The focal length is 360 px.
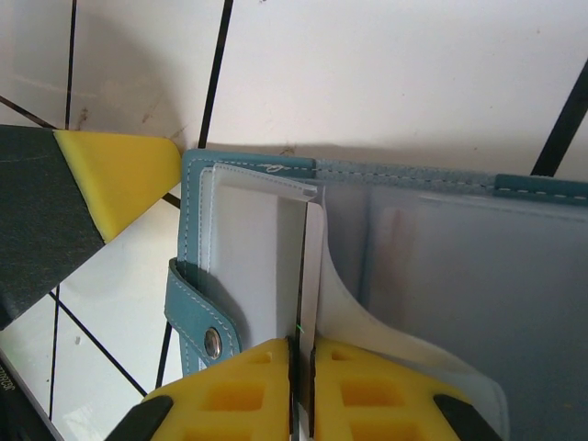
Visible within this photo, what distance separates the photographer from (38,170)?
100mm

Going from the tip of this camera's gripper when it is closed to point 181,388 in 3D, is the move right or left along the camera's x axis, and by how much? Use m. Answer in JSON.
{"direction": "left", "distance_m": 0.023}

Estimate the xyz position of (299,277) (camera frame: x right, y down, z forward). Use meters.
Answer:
(0.002, 0.014, 0.094)

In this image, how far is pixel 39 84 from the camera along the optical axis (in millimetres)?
197

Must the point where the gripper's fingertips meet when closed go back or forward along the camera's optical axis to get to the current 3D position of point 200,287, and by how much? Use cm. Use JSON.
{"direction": "forward", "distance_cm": 3.5}

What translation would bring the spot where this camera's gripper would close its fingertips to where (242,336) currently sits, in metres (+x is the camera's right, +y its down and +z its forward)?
(-0.019, 0.001, 0.023)

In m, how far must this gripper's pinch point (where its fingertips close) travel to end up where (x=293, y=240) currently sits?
0.03

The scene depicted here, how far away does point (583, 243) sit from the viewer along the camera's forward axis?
0.07 metres

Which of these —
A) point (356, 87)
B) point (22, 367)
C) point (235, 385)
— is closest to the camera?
point (235, 385)

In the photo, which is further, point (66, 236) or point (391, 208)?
point (66, 236)

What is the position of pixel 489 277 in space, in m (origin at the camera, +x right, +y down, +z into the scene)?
(0.039, 0.011, 0.072)

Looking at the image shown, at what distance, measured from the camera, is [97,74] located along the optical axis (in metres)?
0.16

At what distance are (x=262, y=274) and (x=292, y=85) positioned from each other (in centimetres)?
5.5

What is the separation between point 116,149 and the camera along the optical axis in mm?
113

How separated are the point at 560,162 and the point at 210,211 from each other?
9.4cm

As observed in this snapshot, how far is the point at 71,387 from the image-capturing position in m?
0.22

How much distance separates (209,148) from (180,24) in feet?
0.15

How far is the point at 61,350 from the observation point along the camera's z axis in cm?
22.6

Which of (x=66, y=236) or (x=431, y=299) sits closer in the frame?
(x=431, y=299)

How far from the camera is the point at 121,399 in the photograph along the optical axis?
18.9 centimetres

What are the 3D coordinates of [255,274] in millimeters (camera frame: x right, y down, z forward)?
(-11, 15, 108)

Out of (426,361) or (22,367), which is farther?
(22,367)

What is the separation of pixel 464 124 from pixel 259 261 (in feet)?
0.21

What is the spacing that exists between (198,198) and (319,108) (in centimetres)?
5.1

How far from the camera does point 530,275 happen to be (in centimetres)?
6.9

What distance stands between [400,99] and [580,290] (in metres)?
0.06

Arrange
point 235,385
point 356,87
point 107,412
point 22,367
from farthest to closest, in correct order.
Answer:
point 22,367 > point 107,412 > point 356,87 > point 235,385
